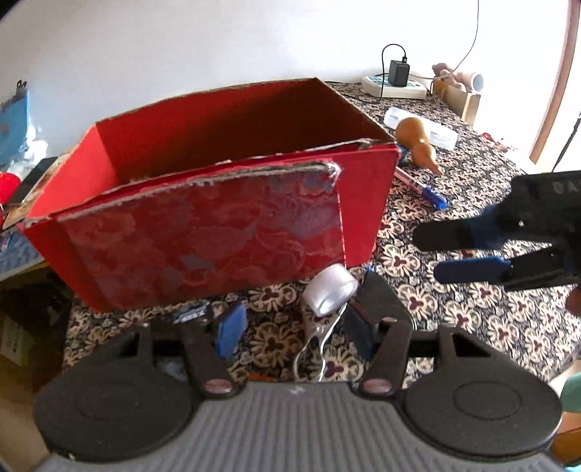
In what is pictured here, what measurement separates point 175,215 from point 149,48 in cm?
62.2

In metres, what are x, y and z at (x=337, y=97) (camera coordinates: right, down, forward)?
(0.038, -0.145, 0.242)

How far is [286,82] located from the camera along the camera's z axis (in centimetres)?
28.0

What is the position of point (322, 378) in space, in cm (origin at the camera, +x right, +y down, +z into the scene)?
(1.8, 10.5, 18.9)

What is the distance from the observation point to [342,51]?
0.590 metres

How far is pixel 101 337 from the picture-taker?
7.79 inches

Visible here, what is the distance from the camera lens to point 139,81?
1.677 feet

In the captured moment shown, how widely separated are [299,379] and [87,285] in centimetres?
19.8

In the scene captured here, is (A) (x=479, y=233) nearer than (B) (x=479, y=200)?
Yes

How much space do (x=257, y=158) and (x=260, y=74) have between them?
0.593 m

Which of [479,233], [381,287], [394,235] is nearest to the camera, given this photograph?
[479,233]

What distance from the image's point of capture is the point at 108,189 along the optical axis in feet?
0.906

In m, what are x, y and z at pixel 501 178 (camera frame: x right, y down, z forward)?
(0.354, -0.111, 0.367)

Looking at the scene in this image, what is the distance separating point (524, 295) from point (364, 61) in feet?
2.291

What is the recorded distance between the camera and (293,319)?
0.223 m

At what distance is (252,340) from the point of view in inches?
8.29

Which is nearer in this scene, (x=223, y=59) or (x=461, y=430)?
(x=461, y=430)

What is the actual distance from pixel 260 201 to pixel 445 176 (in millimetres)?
326

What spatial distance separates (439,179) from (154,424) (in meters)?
0.420

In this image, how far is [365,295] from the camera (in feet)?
0.741

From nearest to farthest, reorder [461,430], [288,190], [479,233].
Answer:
[461,430] → [479,233] → [288,190]

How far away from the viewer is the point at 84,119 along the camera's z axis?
0.511 m

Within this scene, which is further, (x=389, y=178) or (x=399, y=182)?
(x=399, y=182)
